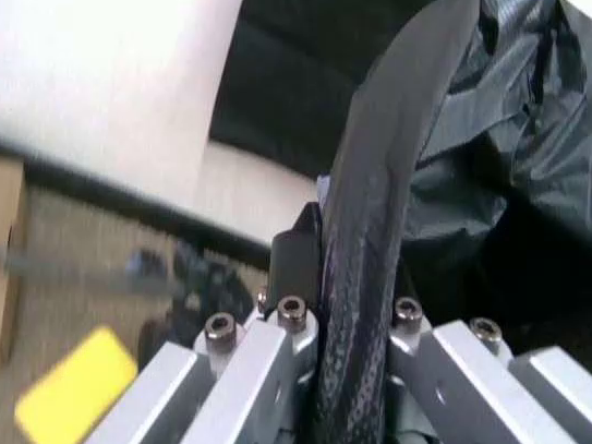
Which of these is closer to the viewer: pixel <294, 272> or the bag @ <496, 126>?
pixel <294, 272>
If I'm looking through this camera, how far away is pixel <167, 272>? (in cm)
55.0
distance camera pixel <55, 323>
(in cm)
44.6
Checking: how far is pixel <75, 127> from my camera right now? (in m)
0.454
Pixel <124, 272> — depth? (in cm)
50.8
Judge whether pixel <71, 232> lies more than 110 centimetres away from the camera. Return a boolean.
False
